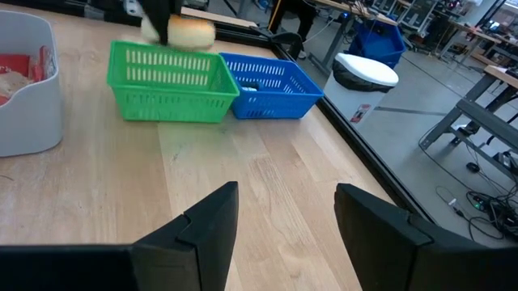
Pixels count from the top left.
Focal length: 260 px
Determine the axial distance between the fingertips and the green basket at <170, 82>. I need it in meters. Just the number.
0.310
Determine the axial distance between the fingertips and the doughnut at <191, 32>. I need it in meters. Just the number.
0.229
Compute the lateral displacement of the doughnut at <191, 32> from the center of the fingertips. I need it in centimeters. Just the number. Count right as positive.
-9.0
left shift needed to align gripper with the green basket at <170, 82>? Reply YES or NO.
YES.
